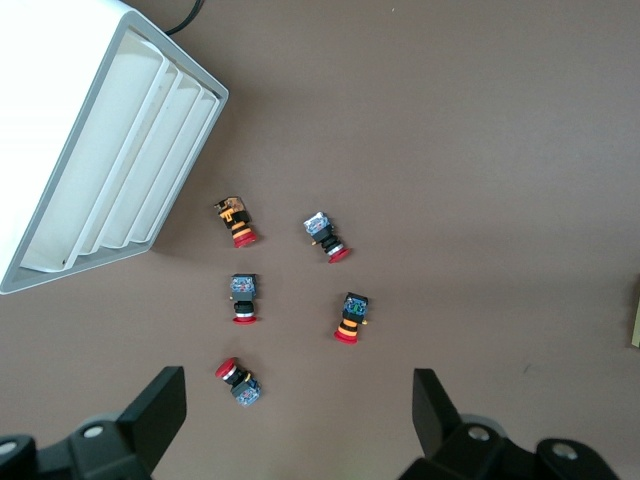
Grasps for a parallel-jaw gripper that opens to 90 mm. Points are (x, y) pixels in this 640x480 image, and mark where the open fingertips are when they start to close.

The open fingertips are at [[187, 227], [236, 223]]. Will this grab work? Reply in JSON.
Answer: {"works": false, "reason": "finger_hits_object"}

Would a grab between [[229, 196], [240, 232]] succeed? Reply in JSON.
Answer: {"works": false, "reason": "finger_hits_object"}

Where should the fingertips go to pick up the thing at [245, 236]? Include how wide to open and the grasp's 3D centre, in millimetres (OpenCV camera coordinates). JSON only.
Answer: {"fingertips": [[213, 222], [262, 220]], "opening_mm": 79, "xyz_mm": [-134, -36, 610]}

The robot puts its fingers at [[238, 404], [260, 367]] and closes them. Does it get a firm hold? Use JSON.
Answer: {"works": true}

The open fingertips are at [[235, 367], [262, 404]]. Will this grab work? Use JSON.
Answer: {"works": false, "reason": "finger_hits_object"}

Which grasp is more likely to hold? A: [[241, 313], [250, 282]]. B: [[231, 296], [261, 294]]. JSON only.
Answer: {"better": "B", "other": "too_narrow"}

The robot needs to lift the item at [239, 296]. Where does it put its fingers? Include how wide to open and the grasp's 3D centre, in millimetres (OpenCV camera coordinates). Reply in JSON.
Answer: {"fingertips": [[229, 297], [262, 298]], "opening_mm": 55, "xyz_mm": [-125, 87, 627]}

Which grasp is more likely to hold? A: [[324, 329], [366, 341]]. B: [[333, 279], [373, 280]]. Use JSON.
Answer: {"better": "A", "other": "misses"}

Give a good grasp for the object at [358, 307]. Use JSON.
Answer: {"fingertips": [[336, 311], [367, 320]]}

